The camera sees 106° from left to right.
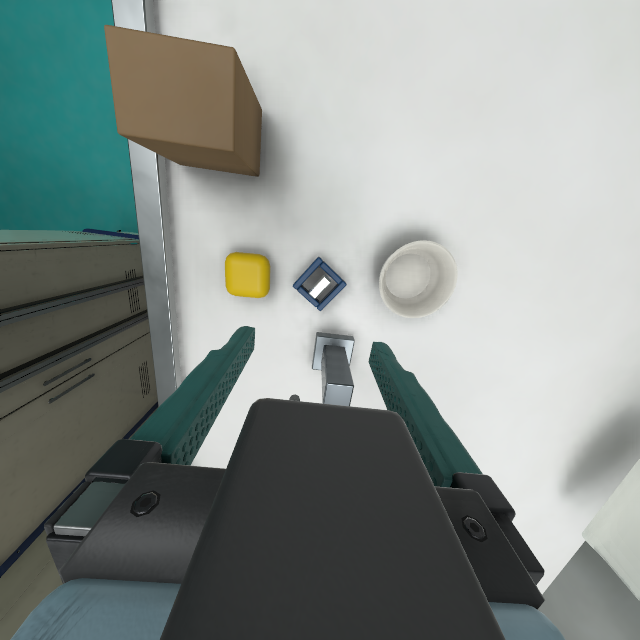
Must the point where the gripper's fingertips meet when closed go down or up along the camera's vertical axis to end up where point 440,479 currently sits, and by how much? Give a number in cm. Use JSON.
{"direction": "down", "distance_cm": 3.2}

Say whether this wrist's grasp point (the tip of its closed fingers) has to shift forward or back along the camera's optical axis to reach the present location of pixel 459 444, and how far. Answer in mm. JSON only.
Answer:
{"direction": "back", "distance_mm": 82}

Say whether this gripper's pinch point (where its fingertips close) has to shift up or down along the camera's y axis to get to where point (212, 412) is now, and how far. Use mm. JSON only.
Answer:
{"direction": "down", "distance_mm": 20}

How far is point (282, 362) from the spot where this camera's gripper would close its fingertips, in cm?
20.0

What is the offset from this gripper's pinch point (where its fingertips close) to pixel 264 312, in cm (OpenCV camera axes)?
(-7.2, -2.8, 16.2)

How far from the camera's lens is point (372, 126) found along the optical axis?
25.9 cm

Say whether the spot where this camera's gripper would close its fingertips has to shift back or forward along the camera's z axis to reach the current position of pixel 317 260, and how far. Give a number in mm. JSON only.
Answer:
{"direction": "forward", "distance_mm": 124}

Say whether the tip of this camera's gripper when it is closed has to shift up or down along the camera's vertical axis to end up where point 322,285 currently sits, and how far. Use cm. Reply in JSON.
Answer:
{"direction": "up", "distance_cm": 5.9}

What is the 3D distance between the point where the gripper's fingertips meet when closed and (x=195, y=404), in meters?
0.091

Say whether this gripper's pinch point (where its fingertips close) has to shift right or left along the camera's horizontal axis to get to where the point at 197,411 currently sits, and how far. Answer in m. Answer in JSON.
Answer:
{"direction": "left", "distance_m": 0.039}

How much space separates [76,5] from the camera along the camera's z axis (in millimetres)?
842

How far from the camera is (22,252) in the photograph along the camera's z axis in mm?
548

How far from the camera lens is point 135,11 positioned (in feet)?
0.710

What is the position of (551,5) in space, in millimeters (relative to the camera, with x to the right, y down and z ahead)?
(221, -300, 229)

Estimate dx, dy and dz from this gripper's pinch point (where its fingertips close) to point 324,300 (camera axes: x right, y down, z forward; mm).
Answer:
(10, -43, 142)

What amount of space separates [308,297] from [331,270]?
0.147ft

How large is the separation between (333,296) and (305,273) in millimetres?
46

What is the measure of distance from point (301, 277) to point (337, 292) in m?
0.049

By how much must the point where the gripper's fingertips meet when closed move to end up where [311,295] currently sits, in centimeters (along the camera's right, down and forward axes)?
(-0.6, -4.7, 12.5)

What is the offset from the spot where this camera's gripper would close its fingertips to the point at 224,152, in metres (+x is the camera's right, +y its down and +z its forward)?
(-0.073, -0.153, 0.027)
